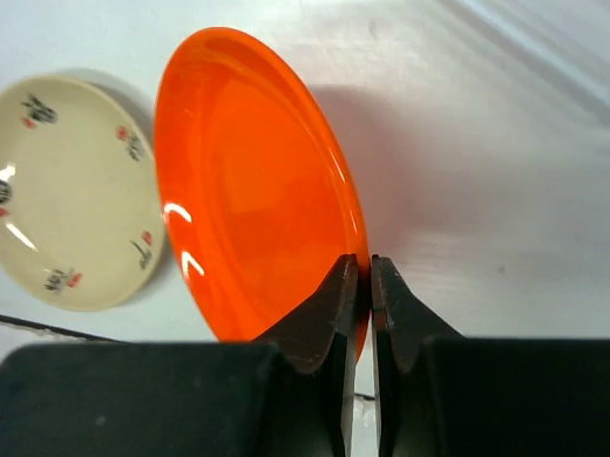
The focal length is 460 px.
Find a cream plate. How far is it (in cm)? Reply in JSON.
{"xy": [78, 219], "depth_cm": 30.6}
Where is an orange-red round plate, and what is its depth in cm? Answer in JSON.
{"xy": [259, 198], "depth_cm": 19.7}
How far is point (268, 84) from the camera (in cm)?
17.3
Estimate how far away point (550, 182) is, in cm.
23.4
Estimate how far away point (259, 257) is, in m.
0.206
